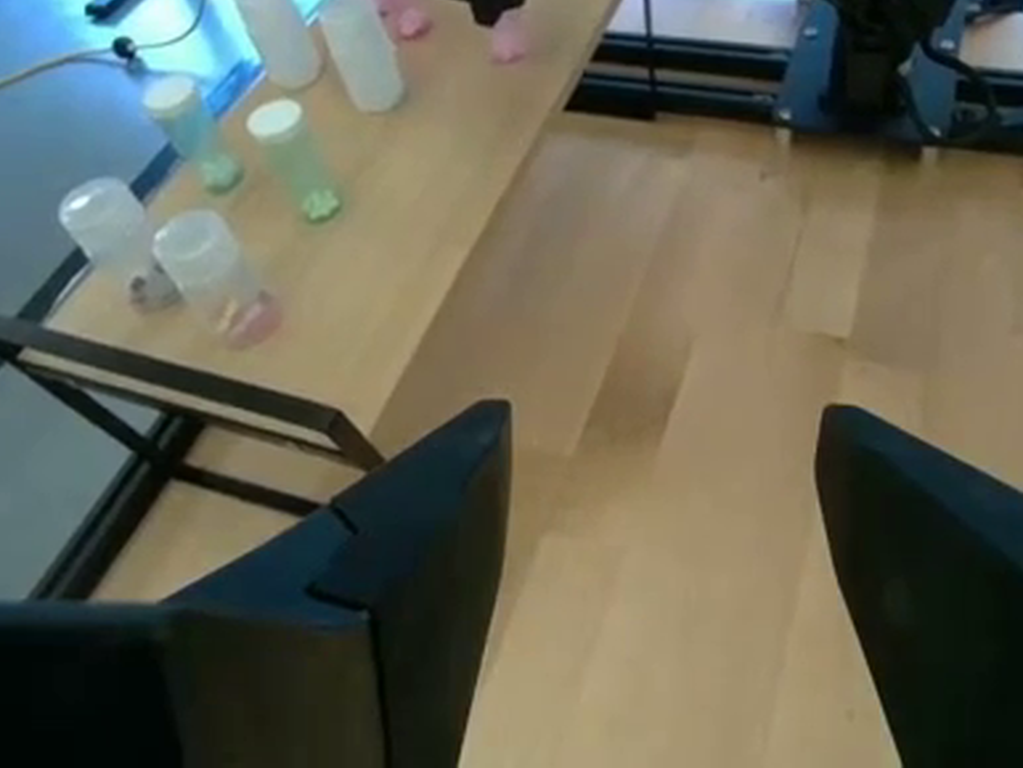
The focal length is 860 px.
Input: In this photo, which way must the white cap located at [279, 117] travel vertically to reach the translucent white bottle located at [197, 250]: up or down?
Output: Down.
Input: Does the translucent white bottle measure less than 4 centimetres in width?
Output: Yes.
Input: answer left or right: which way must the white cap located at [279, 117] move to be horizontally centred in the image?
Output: Right.
